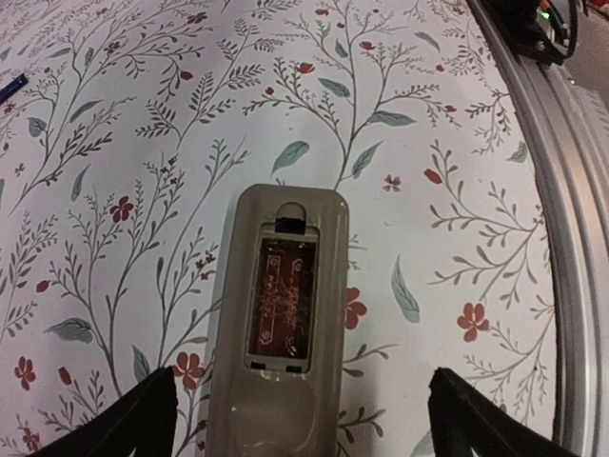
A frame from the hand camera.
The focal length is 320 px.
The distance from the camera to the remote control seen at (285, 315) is 11.7 cm.
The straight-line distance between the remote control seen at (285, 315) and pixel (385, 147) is 10.9 cm.
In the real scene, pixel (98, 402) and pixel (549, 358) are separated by 22.5 cm, point to point.
